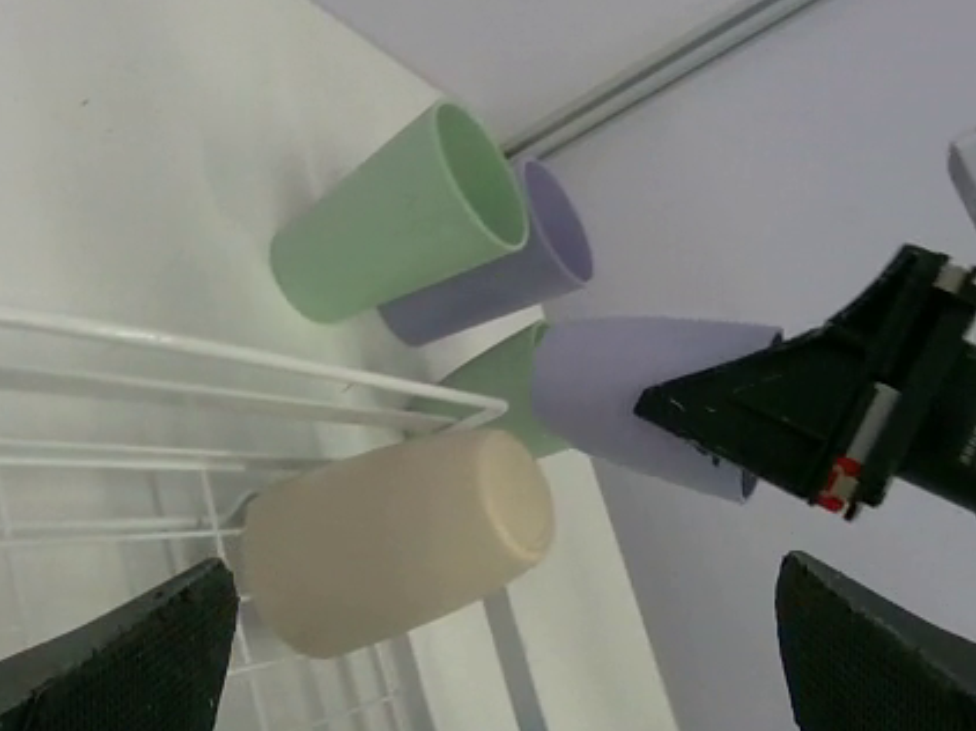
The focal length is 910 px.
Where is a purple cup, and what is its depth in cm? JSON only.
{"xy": [549, 267], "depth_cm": 54.0}
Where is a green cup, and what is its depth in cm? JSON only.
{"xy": [431, 209], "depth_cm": 45.5}
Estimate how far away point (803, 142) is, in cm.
81.7
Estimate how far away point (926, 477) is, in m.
0.325
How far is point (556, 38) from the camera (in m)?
0.801
